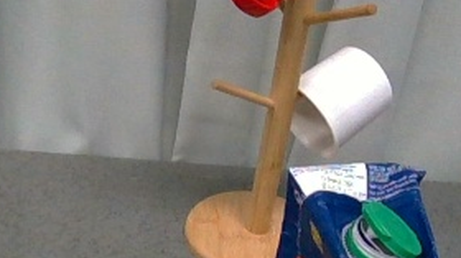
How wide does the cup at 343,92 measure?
6.2 cm
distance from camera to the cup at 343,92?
51.1 cm
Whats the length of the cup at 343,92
8.7 cm
